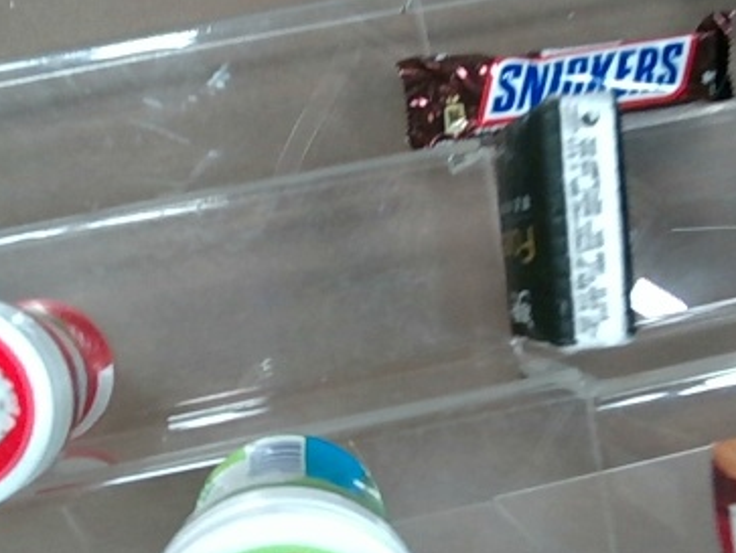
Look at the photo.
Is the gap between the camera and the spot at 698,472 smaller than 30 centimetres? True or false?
True.
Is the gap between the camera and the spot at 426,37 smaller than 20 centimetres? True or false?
False.
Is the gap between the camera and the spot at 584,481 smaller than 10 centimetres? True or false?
False.
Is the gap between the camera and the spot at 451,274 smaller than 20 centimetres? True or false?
False.
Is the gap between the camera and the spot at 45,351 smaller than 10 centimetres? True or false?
False.
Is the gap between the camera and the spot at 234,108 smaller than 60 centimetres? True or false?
True.
